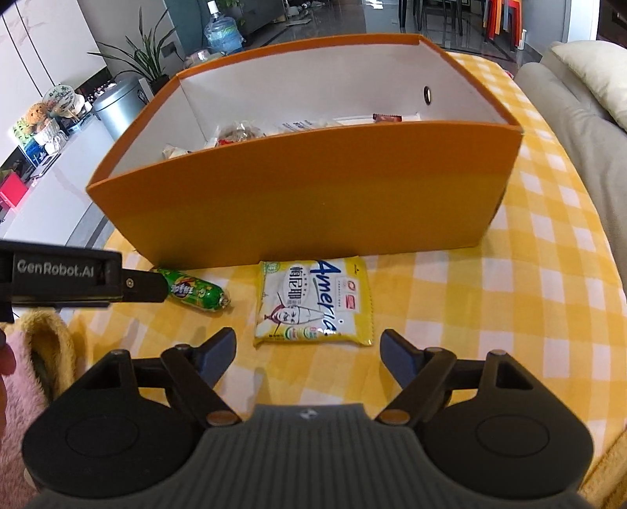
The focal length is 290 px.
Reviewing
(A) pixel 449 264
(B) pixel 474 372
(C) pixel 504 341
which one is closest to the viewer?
(B) pixel 474 372

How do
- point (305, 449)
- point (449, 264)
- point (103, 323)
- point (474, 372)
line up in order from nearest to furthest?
point (305, 449) < point (474, 372) < point (449, 264) < point (103, 323)

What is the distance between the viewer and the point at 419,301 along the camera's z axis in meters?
0.199

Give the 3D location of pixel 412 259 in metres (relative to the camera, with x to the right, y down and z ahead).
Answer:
(0.080, -0.005, 0.218)

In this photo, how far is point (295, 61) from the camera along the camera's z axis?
26.9 cm

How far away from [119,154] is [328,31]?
271.9cm

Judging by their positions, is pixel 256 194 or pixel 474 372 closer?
pixel 474 372

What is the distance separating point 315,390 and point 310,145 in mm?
148

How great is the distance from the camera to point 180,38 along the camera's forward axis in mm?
1625

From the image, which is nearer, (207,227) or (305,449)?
(305,449)

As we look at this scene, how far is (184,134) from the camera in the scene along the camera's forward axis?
306 mm

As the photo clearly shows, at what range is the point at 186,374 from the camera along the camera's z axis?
0.074 metres

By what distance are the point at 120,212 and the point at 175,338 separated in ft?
0.357

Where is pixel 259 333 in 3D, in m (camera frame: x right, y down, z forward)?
(-0.034, 0.046, 0.195)

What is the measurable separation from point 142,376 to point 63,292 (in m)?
0.049

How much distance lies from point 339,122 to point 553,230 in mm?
272

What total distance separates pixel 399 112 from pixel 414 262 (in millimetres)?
216

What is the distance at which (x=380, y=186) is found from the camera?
0.165 meters

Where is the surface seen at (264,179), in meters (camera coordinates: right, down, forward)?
(-0.025, -0.049, 0.162)

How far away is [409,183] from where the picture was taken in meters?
0.162

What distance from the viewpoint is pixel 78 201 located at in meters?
1.038

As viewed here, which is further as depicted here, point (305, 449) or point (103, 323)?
point (103, 323)

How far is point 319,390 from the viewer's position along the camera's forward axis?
180 mm
